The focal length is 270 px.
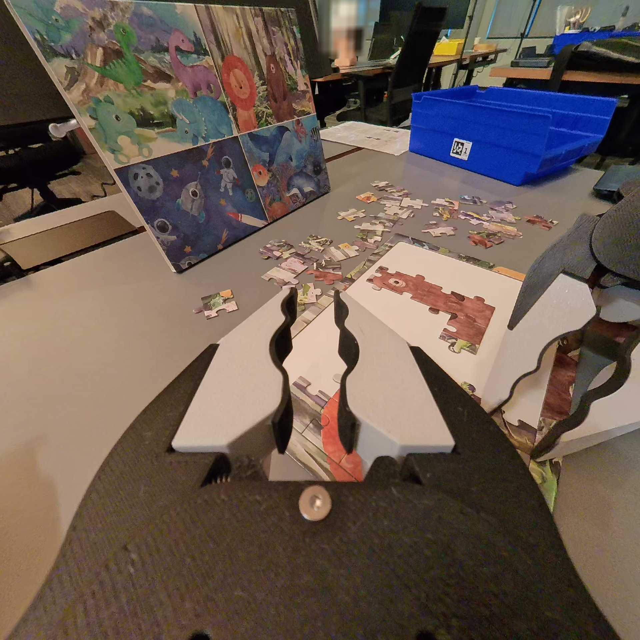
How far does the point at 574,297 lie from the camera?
14.8 centimetres

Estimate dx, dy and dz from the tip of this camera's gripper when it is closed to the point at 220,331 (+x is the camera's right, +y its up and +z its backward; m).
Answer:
(-0.093, -0.025, -0.098)

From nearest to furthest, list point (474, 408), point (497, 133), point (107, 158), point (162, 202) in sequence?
point (474, 408)
point (107, 158)
point (162, 202)
point (497, 133)

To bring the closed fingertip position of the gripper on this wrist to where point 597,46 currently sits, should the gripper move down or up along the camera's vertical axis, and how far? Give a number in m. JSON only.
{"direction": "up", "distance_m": 1.046}

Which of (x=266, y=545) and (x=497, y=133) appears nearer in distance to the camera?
(x=266, y=545)

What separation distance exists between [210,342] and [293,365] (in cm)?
8.1

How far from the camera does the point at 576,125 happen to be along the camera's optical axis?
512 millimetres

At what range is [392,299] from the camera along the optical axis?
0.28 metres

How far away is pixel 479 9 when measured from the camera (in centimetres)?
460.6

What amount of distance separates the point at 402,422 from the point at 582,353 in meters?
0.25

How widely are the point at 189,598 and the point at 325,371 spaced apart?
18.1 cm

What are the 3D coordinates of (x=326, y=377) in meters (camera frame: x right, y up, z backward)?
(0.005, -0.046, -0.215)

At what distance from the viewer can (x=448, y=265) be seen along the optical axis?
31.5 cm

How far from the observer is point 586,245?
0.15m

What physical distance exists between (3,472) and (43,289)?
0.690ft

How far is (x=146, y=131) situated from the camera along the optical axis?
260 millimetres

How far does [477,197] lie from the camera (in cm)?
44.1

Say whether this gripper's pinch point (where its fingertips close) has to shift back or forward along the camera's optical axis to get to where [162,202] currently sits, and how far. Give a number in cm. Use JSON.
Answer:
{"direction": "forward", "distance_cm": 13.1}

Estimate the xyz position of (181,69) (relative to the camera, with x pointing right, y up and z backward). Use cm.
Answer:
(-14.0, 25.2, -27.0)

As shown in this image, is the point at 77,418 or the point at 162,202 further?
the point at 162,202

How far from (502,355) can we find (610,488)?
9.8 centimetres

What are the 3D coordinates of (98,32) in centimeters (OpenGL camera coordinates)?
(-18.3, 23.8, -22.2)

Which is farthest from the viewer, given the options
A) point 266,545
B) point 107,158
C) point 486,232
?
point 486,232

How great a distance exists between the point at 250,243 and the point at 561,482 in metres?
0.37

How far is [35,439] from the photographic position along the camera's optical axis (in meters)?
0.18

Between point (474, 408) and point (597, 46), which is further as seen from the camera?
point (597, 46)

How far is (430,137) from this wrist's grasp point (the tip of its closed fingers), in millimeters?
595
